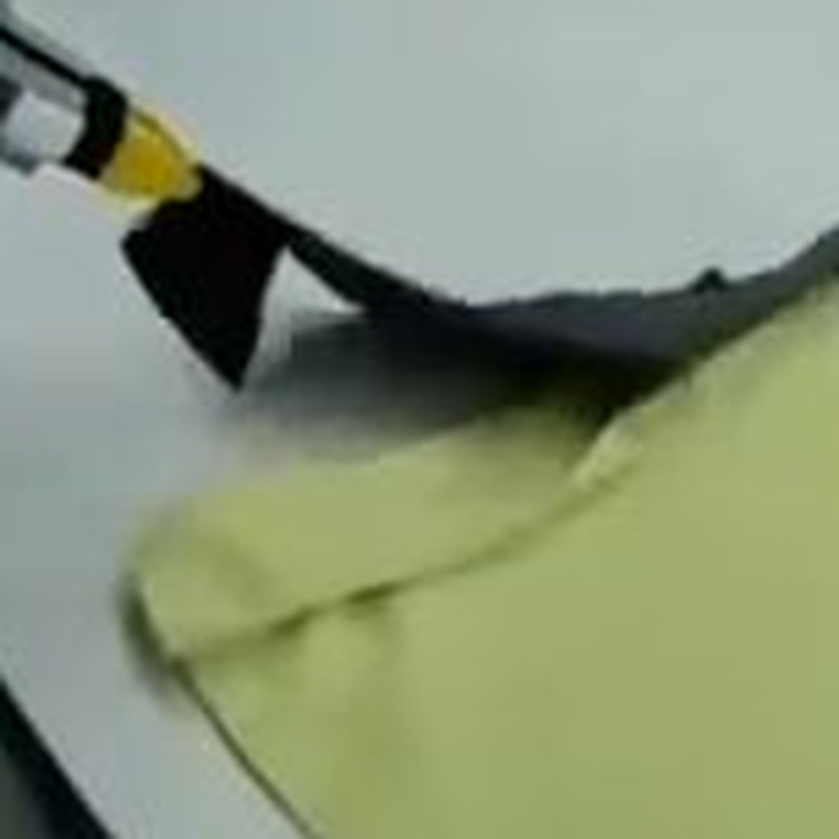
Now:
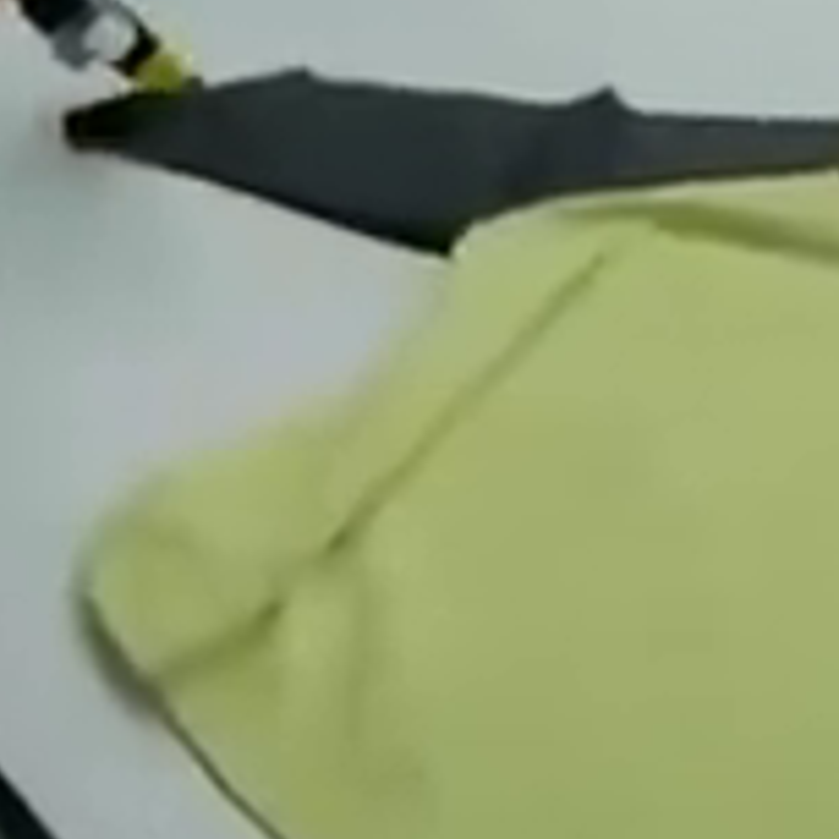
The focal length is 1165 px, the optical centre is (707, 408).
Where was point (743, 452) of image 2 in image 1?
[753, 518]
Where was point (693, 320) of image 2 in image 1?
[719, 404]
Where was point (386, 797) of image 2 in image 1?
[390, 782]
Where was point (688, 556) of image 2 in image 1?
[692, 601]
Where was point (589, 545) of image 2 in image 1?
[602, 586]
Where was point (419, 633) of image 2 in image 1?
[438, 646]
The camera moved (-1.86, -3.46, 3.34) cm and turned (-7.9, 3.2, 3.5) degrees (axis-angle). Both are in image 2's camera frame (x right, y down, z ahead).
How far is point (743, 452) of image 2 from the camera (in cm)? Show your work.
Match in image 1: (753, 518)
Lens distortion: small
Corrected for the turn = (753, 518) rotated by (7.9, -3.2, -3.5) degrees = (690, 356)
Disparity in y = 356 - 452 = -96 px
Pixels from centre = 356 - 408 = -52 px
Depth = (focal length × move down - pixels from centre × move ahead) / disparity = (1165 × (-3.46) - (-52) × 3.34) / (-96) = (-4030.9 - (-173.68)) / (-96) = -3857.22 / (-96) = 40.2 cm
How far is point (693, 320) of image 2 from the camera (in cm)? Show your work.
Match in image 1: (719, 404)
Lens distortion: small
Corrected for the turn = (719, 404) rotated by (7.9, -3.2, -3.5) degrees = (648, 244)
Disparity in y = 244 - 320 = -76 px
Pixels from centre = 244 - 408 = -164 px
Depth = (focal length × move down - pixels from centre × move ahead) / disparity = (1165 × (-3.46) - (-164) × 3.34) / (-76) = (-4030.9 - (-547.76)) / (-76) = -3483.14 / (-76) = 45.8 cm
